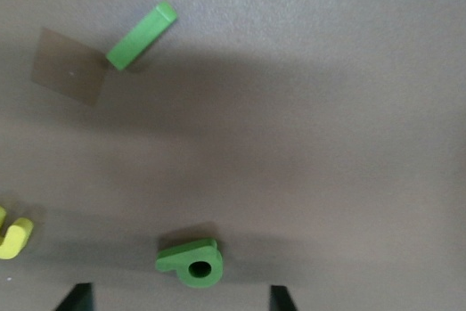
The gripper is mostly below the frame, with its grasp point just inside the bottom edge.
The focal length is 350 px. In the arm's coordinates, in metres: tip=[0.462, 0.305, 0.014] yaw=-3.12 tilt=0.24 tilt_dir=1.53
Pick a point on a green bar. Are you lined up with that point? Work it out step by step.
Green bar: at (162, 16)
Going straight down, the gripper lands at: (186, 277)
Offset right in the picture ≈ -0.005 m
Offset up in the picture ≈ 0.123 m
Picture right, in the arm's axes = (cos(yaw), sin(yaw)) = (cos(-3.12), sin(-3.12)) = (-1.000, -0.022)
Picture up, in the arm's axes = (-sin(yaw), cos(yaw)) = (0.022, -1.000)
Move = offset right · picture right + offset up · picture up = -0.005 · (-1.000, -0.022) + 0.123 · (0.022, -1.000) = (0.008, -0.123) m
Goal = tip + move = (0.462, 0.305) + (0.008, -0.123) = (0.470, 0.182) m
Length of the move = √(0.008² + (-0.123)²) = 0.123 m
Lined up (within 0.02 m)? 0.123 ≥ 0.02, so no
